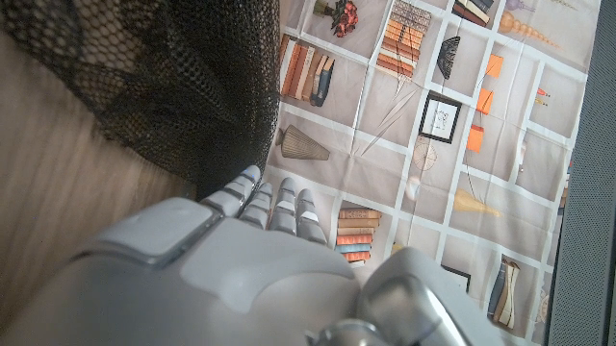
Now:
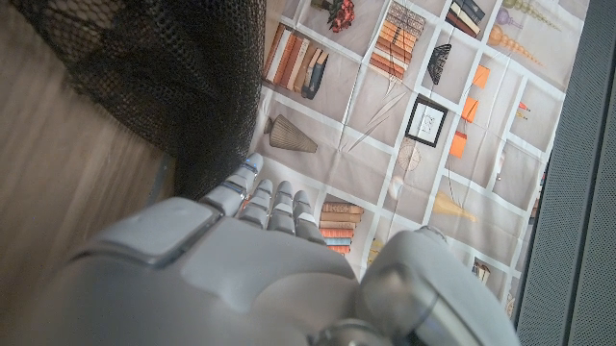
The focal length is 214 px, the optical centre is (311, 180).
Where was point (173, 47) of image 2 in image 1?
[196, 83]
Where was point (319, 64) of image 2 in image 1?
[325, 71]
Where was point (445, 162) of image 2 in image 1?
[462, 158]
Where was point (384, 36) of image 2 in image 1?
[390, 35]
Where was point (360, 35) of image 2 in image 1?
[365, 37]
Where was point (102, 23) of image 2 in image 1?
[128, 69]
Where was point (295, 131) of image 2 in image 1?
[307, 139]
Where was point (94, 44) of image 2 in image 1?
[119, 88]
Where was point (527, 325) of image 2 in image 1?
[562, 322]
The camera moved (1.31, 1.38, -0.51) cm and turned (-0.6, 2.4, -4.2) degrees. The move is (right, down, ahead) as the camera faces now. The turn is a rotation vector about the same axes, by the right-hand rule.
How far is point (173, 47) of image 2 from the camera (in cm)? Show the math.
Same point in image 1: (196, 83)
Lens distortion: small, but non-square pixels can throw off triangulation
Estimated depth ≈ 12.3 cm
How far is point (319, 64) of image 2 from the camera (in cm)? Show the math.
Same point in image 1: (325, 71)
Lens distortion: small, but non-square pixels can throw off triangulation
Estimated depth ≈ 54.0 cm
